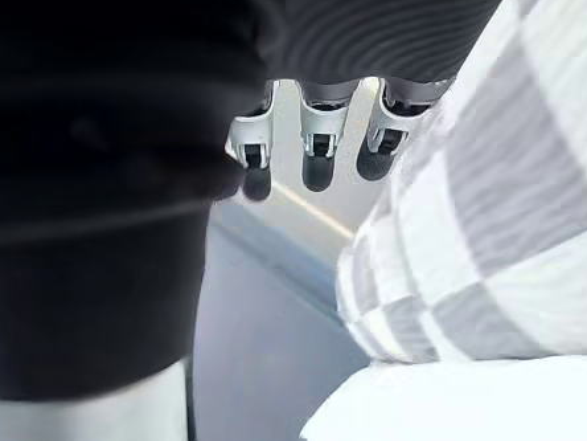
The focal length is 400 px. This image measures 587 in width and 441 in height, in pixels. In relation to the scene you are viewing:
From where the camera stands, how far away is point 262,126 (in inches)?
6.53

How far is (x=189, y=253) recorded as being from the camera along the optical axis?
0.07 m

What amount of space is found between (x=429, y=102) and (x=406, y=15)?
0.260 ft

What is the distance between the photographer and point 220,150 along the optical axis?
0.07 metres

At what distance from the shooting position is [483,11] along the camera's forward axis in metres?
0.09

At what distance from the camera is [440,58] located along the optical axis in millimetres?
102

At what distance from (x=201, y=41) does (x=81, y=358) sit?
0.05 m

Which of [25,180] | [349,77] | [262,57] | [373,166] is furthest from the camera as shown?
[373,166]

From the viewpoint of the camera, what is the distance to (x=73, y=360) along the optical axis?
0.179 feet

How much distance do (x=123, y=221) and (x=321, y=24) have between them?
0.180 ft

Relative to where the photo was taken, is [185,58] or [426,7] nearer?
[185,58]

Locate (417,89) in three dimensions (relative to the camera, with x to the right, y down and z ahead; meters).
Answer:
(0.042, -0.044, 0.142)

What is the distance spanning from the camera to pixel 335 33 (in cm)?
8.5

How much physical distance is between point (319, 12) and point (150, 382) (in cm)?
7.1

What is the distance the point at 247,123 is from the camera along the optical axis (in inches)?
6.40

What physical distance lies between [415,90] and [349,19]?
0.07 meters

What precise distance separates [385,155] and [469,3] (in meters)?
0.10

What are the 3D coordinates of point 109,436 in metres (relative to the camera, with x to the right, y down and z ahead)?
(-0.028, 0.033, 0.057)

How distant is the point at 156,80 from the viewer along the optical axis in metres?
0.05

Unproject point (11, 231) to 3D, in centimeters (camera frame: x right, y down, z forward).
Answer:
(-3.5, 0.1, 4.8)

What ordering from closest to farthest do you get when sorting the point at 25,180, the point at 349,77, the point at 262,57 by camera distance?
the point at 25,180 → the point at 262,57 → the point at 349,77

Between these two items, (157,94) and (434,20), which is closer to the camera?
(157,94)

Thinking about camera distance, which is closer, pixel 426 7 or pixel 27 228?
pixel 27 228
